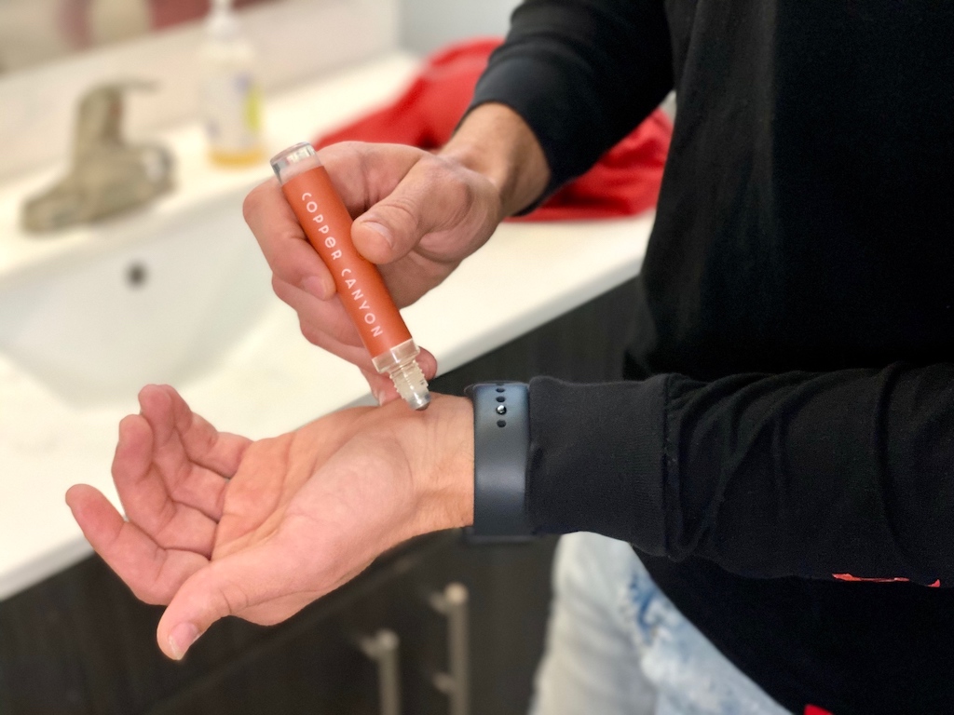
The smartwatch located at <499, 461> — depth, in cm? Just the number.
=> 59.6
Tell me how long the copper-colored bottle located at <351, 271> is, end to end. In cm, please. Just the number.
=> 11.2
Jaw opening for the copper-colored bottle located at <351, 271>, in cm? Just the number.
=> 1.5
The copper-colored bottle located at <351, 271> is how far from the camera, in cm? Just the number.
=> 60.3
